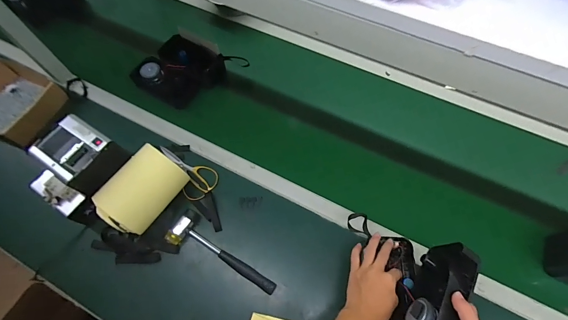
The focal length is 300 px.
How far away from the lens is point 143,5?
3.566ft

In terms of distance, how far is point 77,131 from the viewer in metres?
0.60

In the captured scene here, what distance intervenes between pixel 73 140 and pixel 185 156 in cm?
22.7

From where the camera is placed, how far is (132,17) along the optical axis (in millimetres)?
1065

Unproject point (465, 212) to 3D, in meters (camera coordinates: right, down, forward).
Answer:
(0.373, 0.107, 0.609)

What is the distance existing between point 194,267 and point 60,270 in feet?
0.89

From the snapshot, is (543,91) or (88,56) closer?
(543,91)

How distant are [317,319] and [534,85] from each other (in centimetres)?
53.5

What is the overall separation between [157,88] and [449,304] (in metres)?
0.80

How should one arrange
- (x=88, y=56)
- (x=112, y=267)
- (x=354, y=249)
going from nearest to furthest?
1. (x=354, y=249)
2. (x=112, y=267)
3. (x=88, y=56)

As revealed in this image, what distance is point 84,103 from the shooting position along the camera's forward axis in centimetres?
79.3

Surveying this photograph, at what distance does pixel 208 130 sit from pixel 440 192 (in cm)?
57.3

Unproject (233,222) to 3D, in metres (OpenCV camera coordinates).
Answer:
(-0.114, 0.141, 0.670)

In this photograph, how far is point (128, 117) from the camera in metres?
0.79

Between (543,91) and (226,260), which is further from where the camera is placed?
(226,260)

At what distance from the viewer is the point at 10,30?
65.9cm

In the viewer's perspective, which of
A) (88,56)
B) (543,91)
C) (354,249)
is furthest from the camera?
(88,56)

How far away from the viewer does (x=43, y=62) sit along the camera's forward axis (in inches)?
29.75

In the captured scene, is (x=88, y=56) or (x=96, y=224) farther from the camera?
(x=88, y=56)

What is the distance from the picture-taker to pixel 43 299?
90.3 cm

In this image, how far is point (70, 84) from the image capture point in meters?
0.81

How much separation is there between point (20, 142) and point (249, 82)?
0.57 m

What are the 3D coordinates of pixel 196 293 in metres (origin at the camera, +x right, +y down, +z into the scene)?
(-0.181, 0.276, 0.614)
